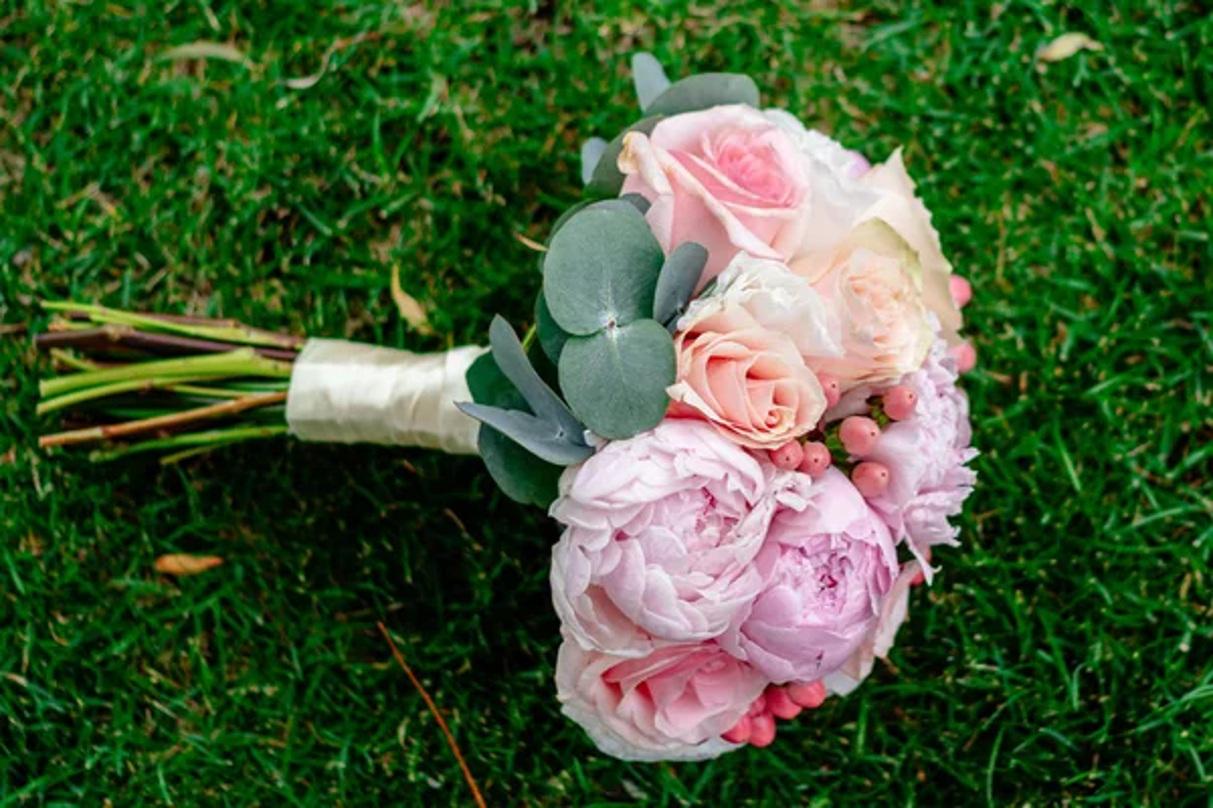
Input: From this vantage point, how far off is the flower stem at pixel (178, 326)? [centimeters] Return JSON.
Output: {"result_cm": 75.7}
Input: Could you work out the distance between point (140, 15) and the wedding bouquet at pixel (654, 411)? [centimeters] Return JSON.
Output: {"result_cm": 39.3}
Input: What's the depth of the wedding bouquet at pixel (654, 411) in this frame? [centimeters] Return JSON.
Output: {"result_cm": 57.3}
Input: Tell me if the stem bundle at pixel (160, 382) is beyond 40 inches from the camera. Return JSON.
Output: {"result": false}
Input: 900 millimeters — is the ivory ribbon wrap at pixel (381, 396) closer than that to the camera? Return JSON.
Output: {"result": true}
